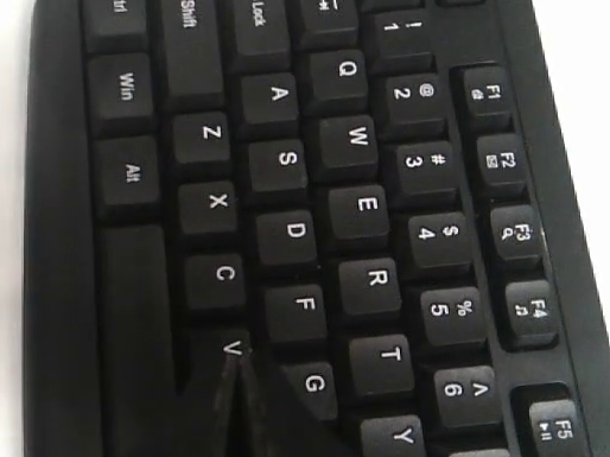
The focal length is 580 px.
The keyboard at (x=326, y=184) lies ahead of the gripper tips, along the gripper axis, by 0.047 m.
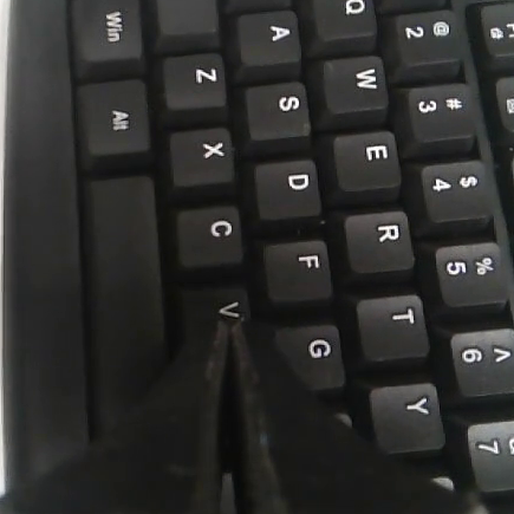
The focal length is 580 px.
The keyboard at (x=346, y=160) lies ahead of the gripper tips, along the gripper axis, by 0.031 m.
